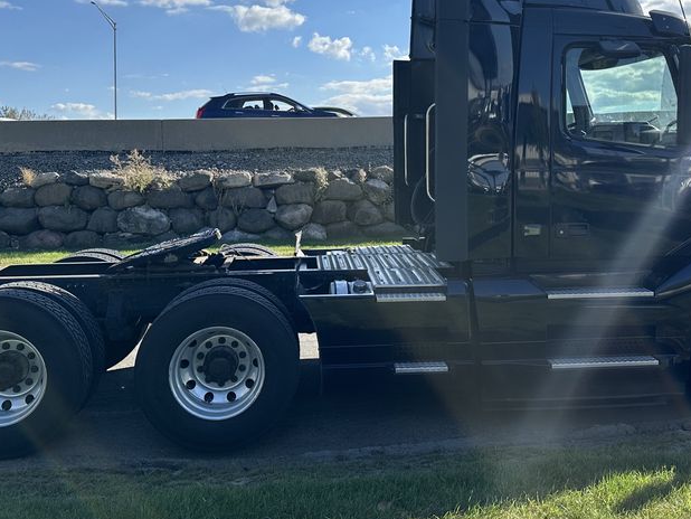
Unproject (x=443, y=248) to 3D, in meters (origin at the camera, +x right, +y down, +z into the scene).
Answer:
(0.67, -0.08, 4.73)

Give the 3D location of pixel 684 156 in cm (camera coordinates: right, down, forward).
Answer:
(239, -73, 477)

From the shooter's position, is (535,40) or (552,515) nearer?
(552,515)

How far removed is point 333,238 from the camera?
14.0m

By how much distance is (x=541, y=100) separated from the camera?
4.64 meters

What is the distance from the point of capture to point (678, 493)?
11.6 feet

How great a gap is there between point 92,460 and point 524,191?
3250mm

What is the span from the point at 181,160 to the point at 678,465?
13883 mm

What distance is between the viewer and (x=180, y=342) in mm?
4409

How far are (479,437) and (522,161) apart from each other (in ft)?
6.07

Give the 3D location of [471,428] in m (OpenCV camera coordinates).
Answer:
(0.85, 1.13, 4.80)

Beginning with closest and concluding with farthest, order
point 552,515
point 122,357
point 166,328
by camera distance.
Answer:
point 552,515 < point 166,328 < point 122,357

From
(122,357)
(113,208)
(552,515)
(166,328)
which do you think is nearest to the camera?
(552,515)

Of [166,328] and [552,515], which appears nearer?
[552,515]

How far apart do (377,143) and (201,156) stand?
4.07 m

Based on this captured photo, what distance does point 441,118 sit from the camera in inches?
181

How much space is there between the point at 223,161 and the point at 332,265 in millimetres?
11274

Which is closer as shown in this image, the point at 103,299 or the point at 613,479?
the point at 613,479

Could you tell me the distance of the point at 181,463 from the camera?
4.44m

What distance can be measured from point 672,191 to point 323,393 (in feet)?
9.28

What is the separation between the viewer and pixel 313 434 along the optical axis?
4.84 m

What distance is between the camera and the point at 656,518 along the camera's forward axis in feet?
10.9

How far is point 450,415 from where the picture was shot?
5069 mm
